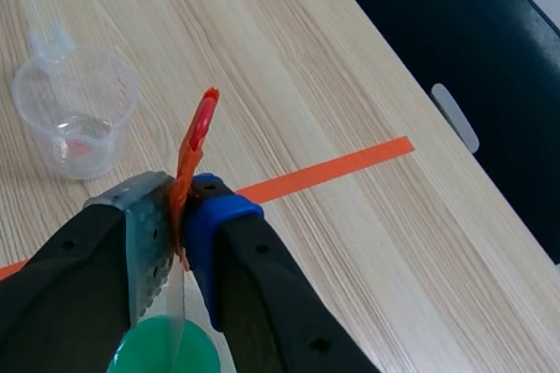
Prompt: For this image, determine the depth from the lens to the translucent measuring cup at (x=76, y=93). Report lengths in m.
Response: approx. 0.463 m

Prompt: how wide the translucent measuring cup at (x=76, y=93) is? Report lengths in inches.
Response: approx. 3.6 in

